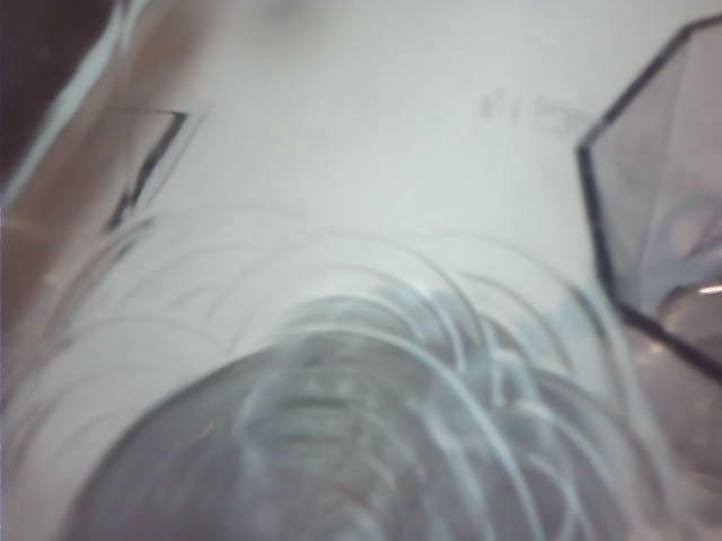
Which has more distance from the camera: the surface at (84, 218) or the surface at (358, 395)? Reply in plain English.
When the surface at (358, 395) and the surface at (84, 218) are compared by camera distance, the farther is the surface at (84, 218).
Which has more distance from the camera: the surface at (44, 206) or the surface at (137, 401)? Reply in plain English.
When the surface at (137, 401) and the surface at (44, 206) are compared by camera distance, the farther is the surface at (44, 206).
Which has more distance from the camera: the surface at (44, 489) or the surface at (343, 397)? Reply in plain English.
When the surface at (343, 397) and the surface at (44, 489) are compared by camera distance, the farther is the surface at (44, 489).
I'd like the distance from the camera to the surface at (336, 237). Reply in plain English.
Judging by eye, the surface at (336, 237) is 24.1 cm from the camera.
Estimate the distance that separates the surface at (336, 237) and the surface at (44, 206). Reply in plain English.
The actual distance between the surface at (336, 237) and the surface at (44, 206) is close to 25.4 cm.
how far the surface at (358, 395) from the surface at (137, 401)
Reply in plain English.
The segment joining the surface at (358, 395) and the surface at (137, 401) has a length of 11.7 cm.
